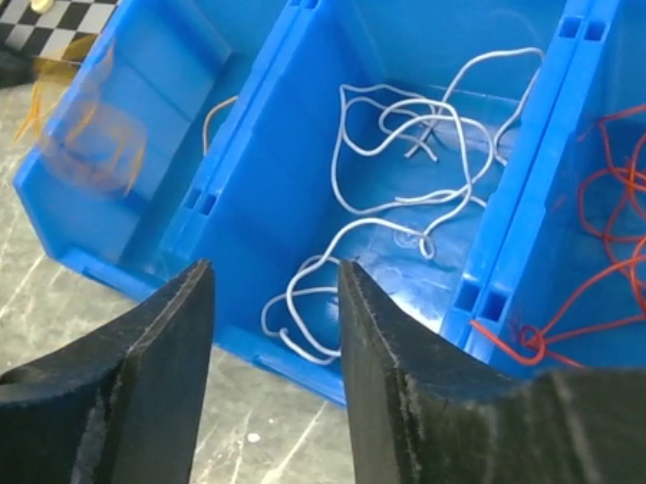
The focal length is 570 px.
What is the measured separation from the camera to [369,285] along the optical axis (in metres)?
0.123

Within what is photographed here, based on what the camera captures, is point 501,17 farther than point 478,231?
Yes

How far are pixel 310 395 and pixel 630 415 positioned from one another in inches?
13.31

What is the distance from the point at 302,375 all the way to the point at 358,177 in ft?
0.496

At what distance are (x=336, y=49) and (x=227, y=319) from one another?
0.179 m

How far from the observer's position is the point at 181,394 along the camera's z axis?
4.15 inches

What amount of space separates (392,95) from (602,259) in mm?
178

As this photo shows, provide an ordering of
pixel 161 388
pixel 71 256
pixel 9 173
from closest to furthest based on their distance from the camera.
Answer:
pixel 161 388
pixel 71 256
pixel 9 173

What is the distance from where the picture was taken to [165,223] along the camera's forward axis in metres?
0.445

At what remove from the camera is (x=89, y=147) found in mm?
394

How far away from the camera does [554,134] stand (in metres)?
0.243

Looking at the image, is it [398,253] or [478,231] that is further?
[398,253]

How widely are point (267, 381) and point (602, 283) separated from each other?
0.208 meters

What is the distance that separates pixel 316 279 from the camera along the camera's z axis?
0.381 meters

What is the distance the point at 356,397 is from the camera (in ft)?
0.330

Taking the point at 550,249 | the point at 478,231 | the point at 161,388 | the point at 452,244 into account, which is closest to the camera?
the point at 161,388

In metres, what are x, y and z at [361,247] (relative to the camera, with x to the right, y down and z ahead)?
(0.025, 0.003, 0.378)

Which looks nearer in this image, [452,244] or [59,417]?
[59,417]

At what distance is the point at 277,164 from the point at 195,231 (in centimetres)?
6.9

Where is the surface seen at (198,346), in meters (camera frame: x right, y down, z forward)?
(-0.027, 0.023, 0.123)

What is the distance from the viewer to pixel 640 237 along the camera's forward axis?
12.34 inches

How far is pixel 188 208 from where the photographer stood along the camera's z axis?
301 millimetres

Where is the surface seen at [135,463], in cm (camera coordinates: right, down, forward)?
(-2.6, 3.0, 7.8)
